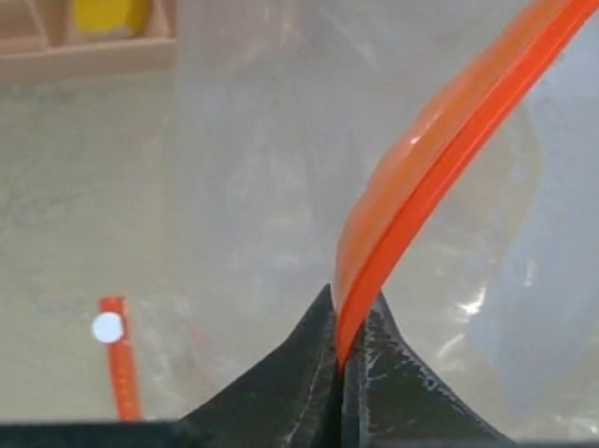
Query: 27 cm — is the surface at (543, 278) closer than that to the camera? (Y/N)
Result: N
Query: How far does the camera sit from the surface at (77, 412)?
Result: Roughly 45.8 cm
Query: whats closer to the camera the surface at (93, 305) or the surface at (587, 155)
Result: The surface at (587, 155)
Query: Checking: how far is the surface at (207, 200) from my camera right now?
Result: Roughly 45.7 cm
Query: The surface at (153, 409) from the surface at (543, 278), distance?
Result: Roughly 24.6 cm
